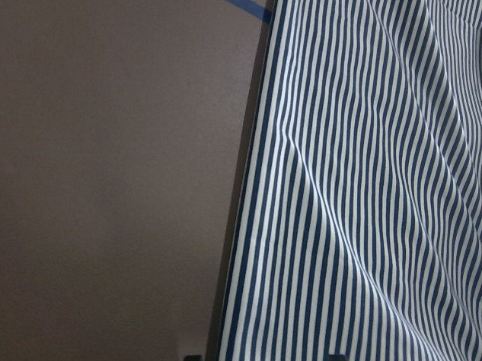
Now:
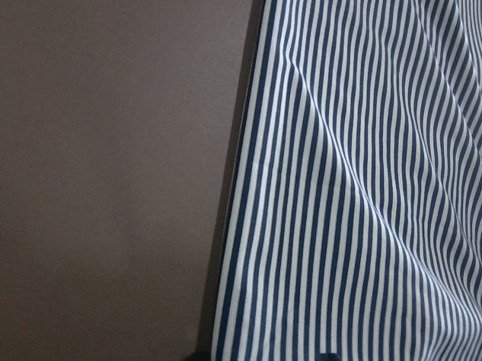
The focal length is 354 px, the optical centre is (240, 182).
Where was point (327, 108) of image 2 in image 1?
[321, 177]
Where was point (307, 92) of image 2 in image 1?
[302, 164]
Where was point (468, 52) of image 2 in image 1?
[457, 113]
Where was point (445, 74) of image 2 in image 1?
[435, 136]
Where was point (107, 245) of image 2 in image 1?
[111, 326]
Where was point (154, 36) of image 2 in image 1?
[160, 120]
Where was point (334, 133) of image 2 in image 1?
[328, 201]
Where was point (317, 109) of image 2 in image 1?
[311, 180]
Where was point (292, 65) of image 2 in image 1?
[288, 140]
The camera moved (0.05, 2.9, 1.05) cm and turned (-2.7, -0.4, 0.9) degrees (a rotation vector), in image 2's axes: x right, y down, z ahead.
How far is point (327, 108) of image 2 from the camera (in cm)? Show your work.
Same point in image 1: (321, 177)
Lens distortion: small
With the camera's turn undone = (321, 177) rotated by (2.7, 0.4, -0.9) degrees = (324, 159)
Parallax in y = 159 - 108 = 51 px
Pixels from centre = 159 - 182 = -23 px
Depth = (focal length * move down - pixels from centre * move ahead) / parallax = (354 * 2.9 - (-23) * 1.05) / 51 = (1026.6 - (-24.15)) / 51 = 1050.75 / 51 = 20.6 cm
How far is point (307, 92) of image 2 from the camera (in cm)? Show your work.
Same point in image 1: (302, 164)
Lens distortion: small
With the camera's turn undone = (302, 164) rotated by (2.7, 0.4, -0.9) degrees = (304, 146)
Parallax in y = 146 - 92 = 54 px
Pixels from centre = 146 - 182 = -36 px
Depth = (focal length * move down - pixels from centre * move ahead) / parallax = (354 * 2.9 - (-36) * 1.05) / 54 = (1026.6 - (-37.8)) / 54 = 1064.4 / 54 = 19.7 cm
